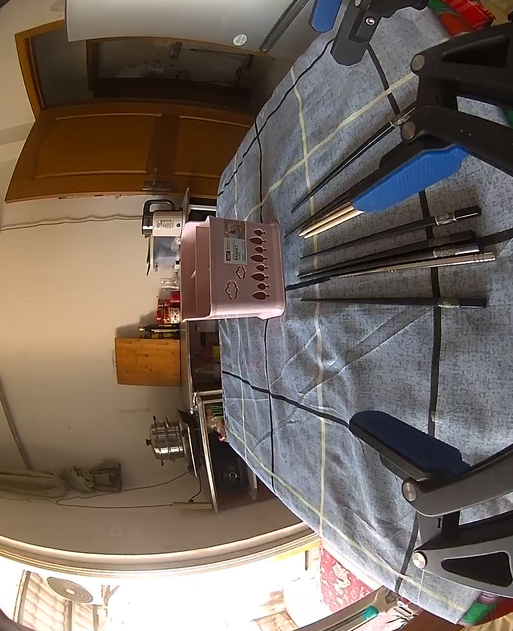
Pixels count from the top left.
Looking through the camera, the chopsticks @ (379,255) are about 221 mm away.
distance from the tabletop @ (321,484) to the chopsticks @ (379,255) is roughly 293 mm
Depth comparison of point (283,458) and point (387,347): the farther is point (283,458).
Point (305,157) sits 320 mm from the camera.
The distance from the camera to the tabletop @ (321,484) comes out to 306 mm.
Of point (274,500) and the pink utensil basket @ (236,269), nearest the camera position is the pink utensil basket @ (236,269).
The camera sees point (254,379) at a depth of 498 mm.
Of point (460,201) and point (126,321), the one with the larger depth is point (126,321).
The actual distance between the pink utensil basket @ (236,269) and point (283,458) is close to 309 mm.
